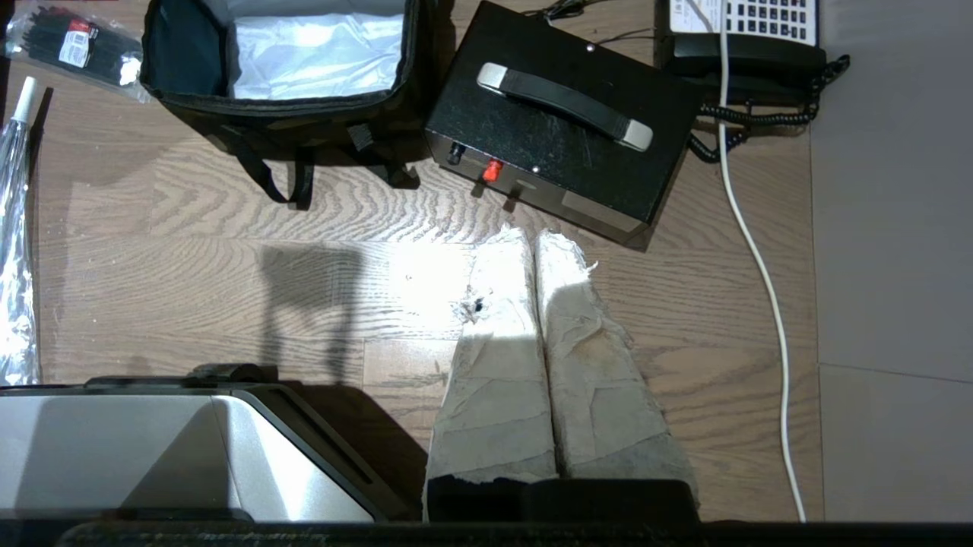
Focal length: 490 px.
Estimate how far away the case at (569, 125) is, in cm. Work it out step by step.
Real size ≈ 27.6 cm
Edges: (448, 73), (677, 171)
Size in the image = sqrt((677 - 448)^2 + (171 - 73)^2) = 249 px
Distance from the camera = focal length * real size / size in the image = 490 * 27.6 / 249 = 54.3 cm
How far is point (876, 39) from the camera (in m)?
0.56
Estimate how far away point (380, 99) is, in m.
0.53
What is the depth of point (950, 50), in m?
0.47
